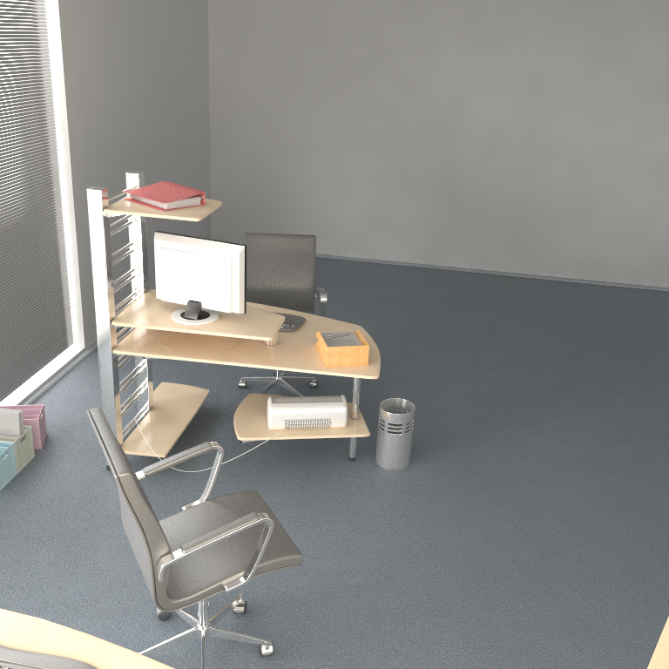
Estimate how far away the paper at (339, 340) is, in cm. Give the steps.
Edges: (324, 340), (358, 339)
Real size ≈ 18.8 cm
Apparent size = √((358 − 324)² + (340 − 339)²) = 34 px
Focal length ≈ 770 px
Depth = focal length × real size / apparent size = 770 × 18.8 / 34 = 425.8 cm
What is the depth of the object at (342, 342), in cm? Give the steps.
Edges: (317, 344), (367, 344)
Real size ≈ 27.2 cm
Apparent size = 367 − 317 = 50 px
Depth = focal length × real size / apparent size = 770 × 27.2 / 50 = 418.9 cm
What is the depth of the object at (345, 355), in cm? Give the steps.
Edges: (317, 350), (369, 352)
Real size ≈ 27.8 cm
Apparent size = √((369 − 317)² + (352 − 350)²) = 52 px
Depth = focal length × real size / apparent size = 770 × 27.8 / 52 = 411.7 cm
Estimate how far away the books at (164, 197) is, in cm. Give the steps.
Edges: (123, 191), (205, 202)
Real size ≈ 42.1 cm
Apparent size = √((205 − 123)² + (202 − 191)²) = 83 px
Depth = focal length × real size / apparent size = 770 × 42.1 / 83 = 390.6 cm
